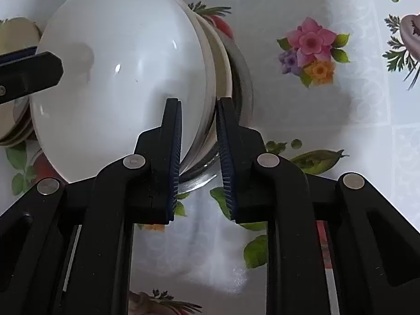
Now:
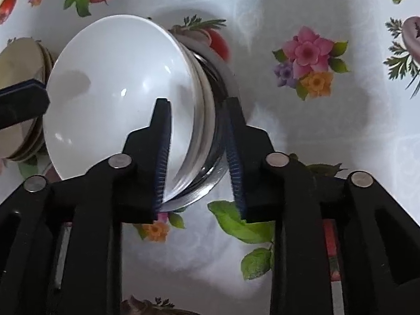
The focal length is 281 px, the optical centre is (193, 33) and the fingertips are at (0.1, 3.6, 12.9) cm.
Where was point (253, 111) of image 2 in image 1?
[257, 96]
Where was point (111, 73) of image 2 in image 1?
[116, 46]
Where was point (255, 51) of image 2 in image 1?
[259, 39]
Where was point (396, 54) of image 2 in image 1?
[394, 48]
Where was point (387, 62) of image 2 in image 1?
[386, 55]
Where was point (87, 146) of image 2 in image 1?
[83, 129]
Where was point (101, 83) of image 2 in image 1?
[104, 58]
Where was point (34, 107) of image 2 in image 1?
[48, 77]
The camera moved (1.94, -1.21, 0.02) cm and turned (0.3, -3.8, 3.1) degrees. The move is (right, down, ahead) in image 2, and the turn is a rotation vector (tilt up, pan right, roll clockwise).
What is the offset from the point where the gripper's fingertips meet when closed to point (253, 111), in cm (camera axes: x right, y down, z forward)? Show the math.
Same point in image 1: (257, 96)
Lens distortion: small
With the camera's turn undone = (257, 96) rotated by (-0.3, 3.8, -3.1) degrees = (280, 95)
Shift in x = 280 − 253 = 27 px
Pixels from centre = 280 − 193 = 87 px
Depth = (focal length × move right − pixels from centre × move ahead) / shift = (281 × 1.94 − 87 × 0.02) / 27 = (545.14 − 1.74) / 27 = 543.4 / 27 = 20.1 cm
Right of the camera ≈ 4.5 cm
Down from the camera ≈ 5.8 cm
From the fingertips = (right, down, depth) − fingertips = (4.5, 5.8, 20.1) − (0.1, 3.6, 12.9) = (4.4, 2.2, 7.2) cm
Between the fingers? no
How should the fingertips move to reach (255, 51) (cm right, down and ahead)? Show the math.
Same point in image 1: (259, 39)
Lens distortion: small
With the camera's turn undone = (259, 39) rotated by (-0.3, 3.8, -3.1) degrees = (279, 36)
Shift in x = 279 − 255 = 24 px
Pixels from centre = 279 − 193 = 86 px
Depth = (focal length × move right − pixels from centre × move ahead) / shift = (281 × 1.94 − 86 × 0.02) / 24 = (545.14 − 1.72) / 24 = 543.42 / 24 = 22.6 cm
Right of the camera = (x − centre x) × depth / focal length = (255 − 193) × 22.6 / 281 = 5.0 cm
Down from the camera = (y − centre y) × depth / focal length = (51 − 33) × 22.6 / 281 = 1.4 cm
From the fingertips = (right, down, depth) − fingertips = (5.0, 1.4, 22.6) − (0.1, 3.6, 12.9) = (4.9, -2.2, 9.7) cm
Between the fingers? no
